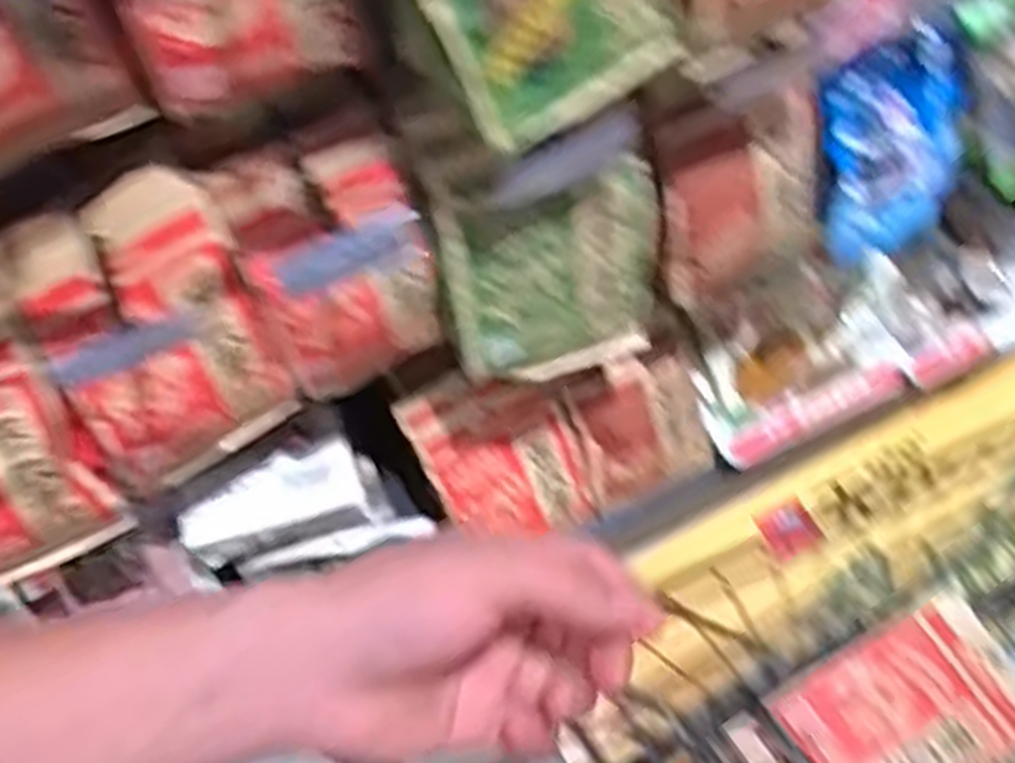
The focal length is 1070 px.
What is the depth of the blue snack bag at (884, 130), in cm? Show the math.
Opposite edges: (888, 40), (895, 251)
Real size ≈ 19.0 cm
Size in pixels = √((895 - 888)² + (251 - 40)²) = 211 px
Depth = focal length × real size / size in pixels = 1070 × 19.0 / 211 = 96.4 cm
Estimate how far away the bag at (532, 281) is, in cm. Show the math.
Opposite edges: (447, 296), (659, 240)
Real size ≈ 18.4 cm
Size in pixels = √((659 - 447)² + (296 - 240)²) = 219 px
Depth = focal length × real size / size in pixels = 1070 × 18.4 / 219 = 89.9 cm
